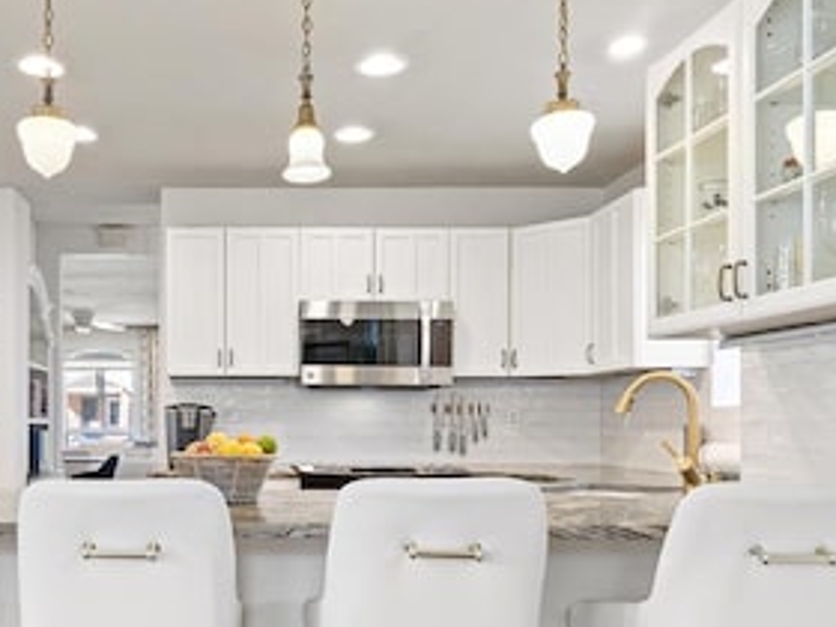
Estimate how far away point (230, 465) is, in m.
2.297
